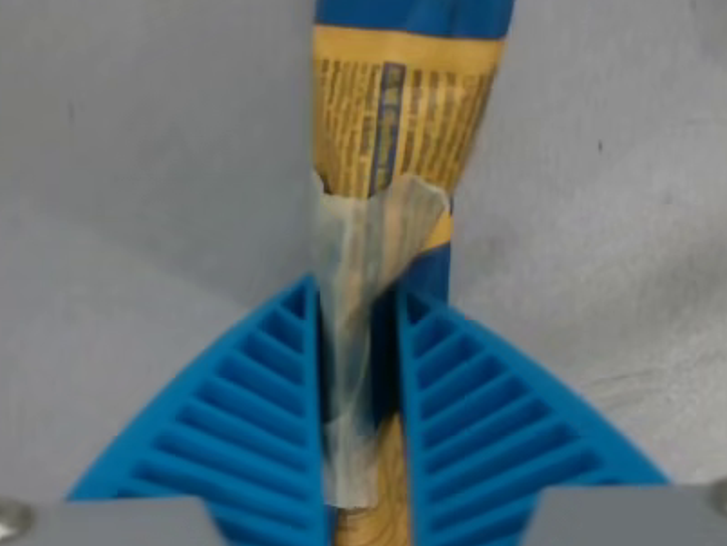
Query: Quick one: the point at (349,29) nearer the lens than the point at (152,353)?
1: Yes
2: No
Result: 1: Yes
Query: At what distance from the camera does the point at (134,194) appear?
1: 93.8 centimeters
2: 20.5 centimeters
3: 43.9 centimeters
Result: 2: 20.5 centimeters
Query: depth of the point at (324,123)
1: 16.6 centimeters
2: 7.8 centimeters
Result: 1: 16.6 centimeters
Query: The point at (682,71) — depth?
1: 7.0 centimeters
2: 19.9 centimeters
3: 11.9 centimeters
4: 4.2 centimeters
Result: 2: 19.9 centimeters
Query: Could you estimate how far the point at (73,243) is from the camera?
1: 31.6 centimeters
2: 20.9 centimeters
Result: 2: 20.9 centimeters
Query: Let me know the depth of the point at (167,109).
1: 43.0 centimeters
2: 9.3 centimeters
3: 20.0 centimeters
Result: 3: 20.0 centimeters
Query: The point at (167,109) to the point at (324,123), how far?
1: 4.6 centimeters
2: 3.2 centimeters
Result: 1: 4.6 centimeters
